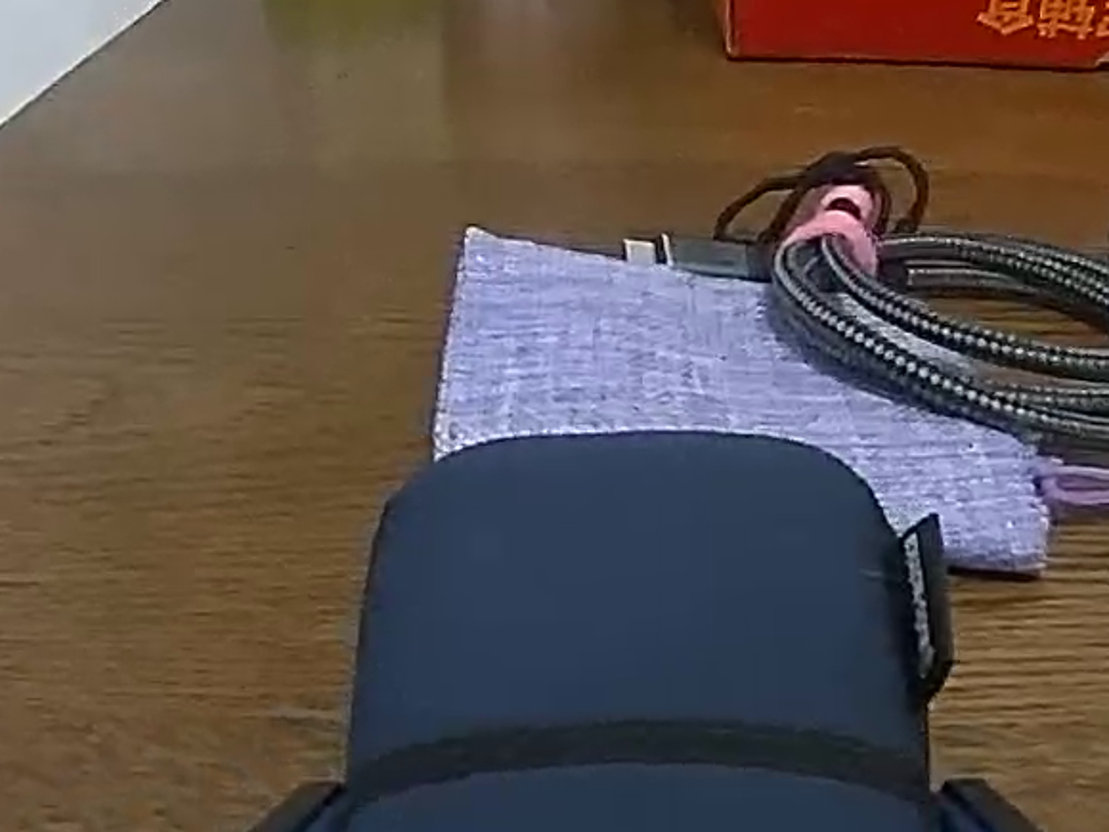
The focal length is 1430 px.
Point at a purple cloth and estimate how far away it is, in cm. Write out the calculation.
Position in the image: (563, 345)
Endpoints: (448, 336), (1035, 464)
Size in the image = √((1035 - 448)² + (464 - 336)²) = 601 px
True size ≈ 10.6 cm
Depth = focal length × true size / size in the image = 1430 × 10.6 / 601 = 25.2 cm
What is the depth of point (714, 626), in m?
0.15
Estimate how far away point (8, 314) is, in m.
0.32
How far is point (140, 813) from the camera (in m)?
0.18
